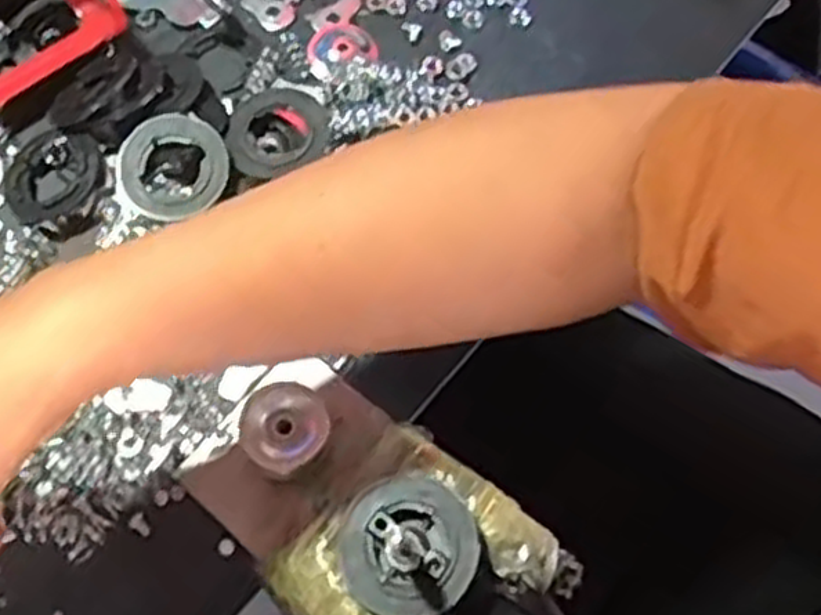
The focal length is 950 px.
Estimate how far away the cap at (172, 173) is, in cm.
42.9
